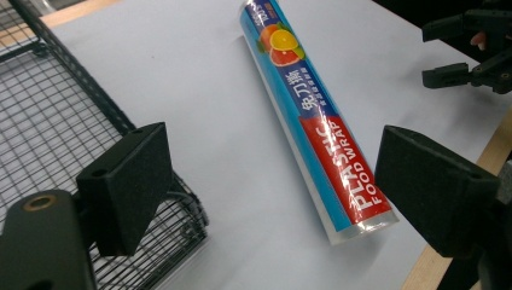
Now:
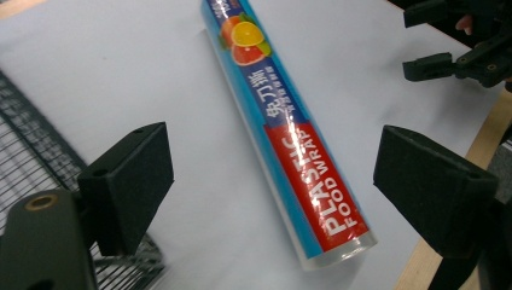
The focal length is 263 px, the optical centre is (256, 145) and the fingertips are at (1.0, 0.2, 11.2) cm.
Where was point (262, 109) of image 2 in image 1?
[298, 103]
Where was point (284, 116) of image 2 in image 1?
[317, 109]
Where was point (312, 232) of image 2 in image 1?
[341, 207]
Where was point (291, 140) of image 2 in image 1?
[324, 130]
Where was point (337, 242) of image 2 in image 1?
[364, 216]
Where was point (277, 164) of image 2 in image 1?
[309, 149]
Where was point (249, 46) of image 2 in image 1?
[285, 50]
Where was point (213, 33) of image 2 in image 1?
[251, 39]
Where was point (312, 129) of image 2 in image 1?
[341, 122]
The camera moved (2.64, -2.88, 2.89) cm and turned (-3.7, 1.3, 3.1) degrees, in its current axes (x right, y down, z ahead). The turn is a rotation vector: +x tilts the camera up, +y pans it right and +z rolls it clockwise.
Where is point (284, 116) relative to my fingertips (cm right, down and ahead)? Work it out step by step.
Same point in image 1: (317, 109)
Lens distortion: small
With the camera's turn undone = (317, 109) rotated by (3.7, -1.3, -3.1) degrees = (309, 89)
Shift in y = 89 - 116 = -27 px
Pixels from centre = 89 - 145 = -56 px
Depth = (focal length * move down - pixels from centre * move ahead) / shift = (263 * (-2.88) - (-56) * 2.89) / (-27) = (-757.44 - (-161.84)) / (-27) = -595.6 / (-27) = 22.1 cm
Right of the camera = (x - centre x) * depth / focal length = (284 - 256) * 22.1 / 263 = 2.4 cm
Down from the camera = (y - centre y) * depth / focal length = (116 - 145) * 22.1 / 263 = -2.4 cm
Offset = (right, down, depth) - fingertips = (2.4, -2.4, 22.1) - (1.0, 0.2, 11.2) = (1.4, -2.6, 10.9) cm
Would closing now pinch that exact spot? no
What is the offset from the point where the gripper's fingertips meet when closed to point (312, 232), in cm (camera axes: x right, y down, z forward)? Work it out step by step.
Same point in image 1: (341, 207)
Lens distortion: small
With the camera's turn undone = (341, 207) rotated by (3.7, -1.3, -3.1) degrees = (336, 185)
Shift in y = 185 - 232 = -47 px
Pixels from centre = 185 - 145 = 40 px
Depth = (focal length * move down - pixels from centre * move ahead) / shift = (263 * (-2.88) - 40 * 2.89) / (-47) = (-757.44 - 115.6) / (-47) = -873.04 / (-47) = 18.6 cm
Right of the camera = (x - centre x) * depth / focal length = (312 - 256) * 18.6 / 263 = 4.0 cm
Down from the camera = (y - centre y) * depth / focal length = (232 - 145) * 18.6 / 263 = 6.2 cm
Offset = (right, down, depth) - fingertips = (4.0, 6.2, 18.6) - (1.0, 0.2, 11.2) = (3.0, 6.0, 7.4) cm
Would closing now pinch that exact spot? no
